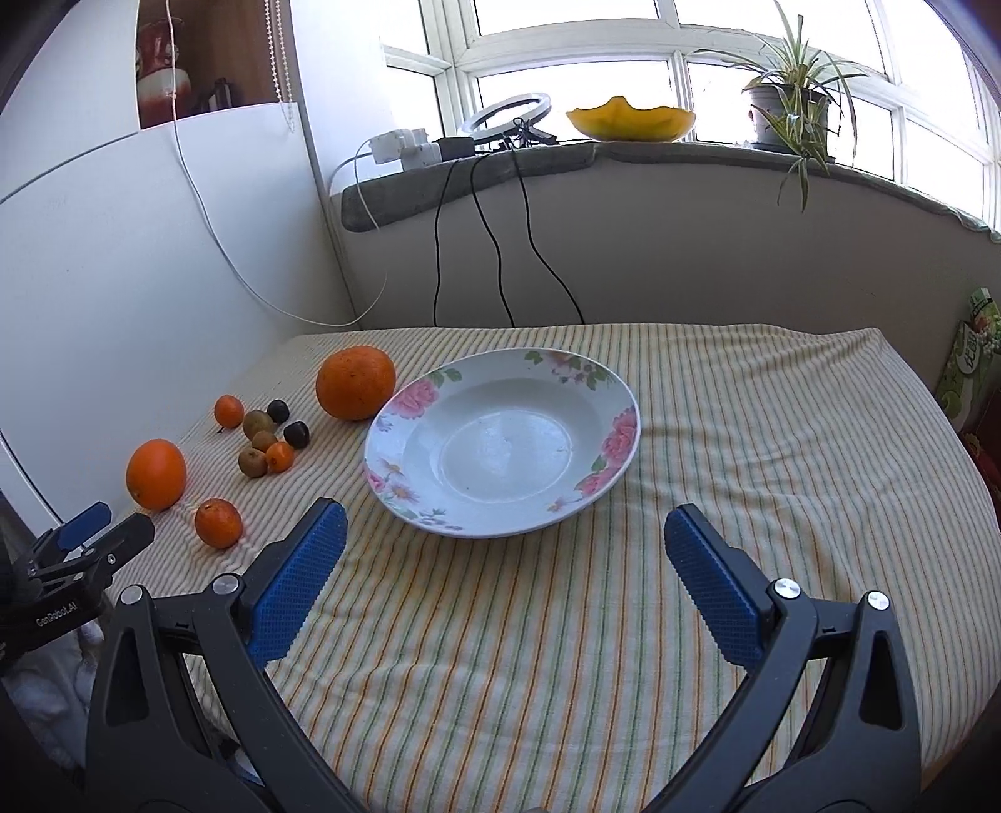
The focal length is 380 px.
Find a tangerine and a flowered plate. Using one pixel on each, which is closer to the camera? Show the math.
Tangerine: pixel (356, 379), depth ~ 29.4 cm
Flowered plate: pixel (502, 441), depth ~ 26.2 cm
Comparison: 26.2 < 29.4
Closer: flowered plate
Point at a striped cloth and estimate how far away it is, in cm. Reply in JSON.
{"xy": [550, 667], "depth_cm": 13.8}
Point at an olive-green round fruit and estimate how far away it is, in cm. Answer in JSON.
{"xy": [251, 461], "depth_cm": 26.5}
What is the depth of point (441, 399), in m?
0.28
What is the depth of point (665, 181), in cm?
43.9
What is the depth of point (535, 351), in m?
0.30
